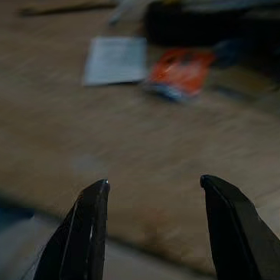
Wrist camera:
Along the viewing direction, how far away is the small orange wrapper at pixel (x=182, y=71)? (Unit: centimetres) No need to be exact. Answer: 30 cm
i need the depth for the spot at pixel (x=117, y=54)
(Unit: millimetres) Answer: 327 mm
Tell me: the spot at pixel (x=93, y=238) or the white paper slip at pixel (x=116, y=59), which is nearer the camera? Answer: the spot at pixel (x=93, y=238)
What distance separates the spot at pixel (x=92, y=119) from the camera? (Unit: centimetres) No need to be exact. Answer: 24 cm
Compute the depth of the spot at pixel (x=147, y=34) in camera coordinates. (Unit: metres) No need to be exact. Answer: 0.38 m
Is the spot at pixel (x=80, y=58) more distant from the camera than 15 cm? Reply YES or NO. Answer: YES
